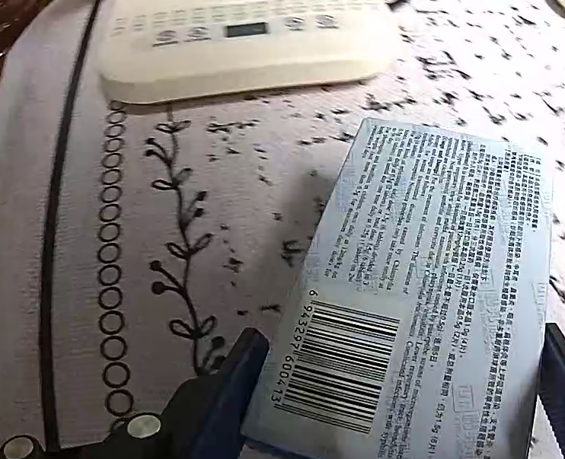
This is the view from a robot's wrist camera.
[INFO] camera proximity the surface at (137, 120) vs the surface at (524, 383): the surface at (524, 383)
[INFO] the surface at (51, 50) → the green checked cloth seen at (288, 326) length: not in view
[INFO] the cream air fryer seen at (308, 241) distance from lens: no cream air fryer in this image
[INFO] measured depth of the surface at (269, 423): 9.5 cm
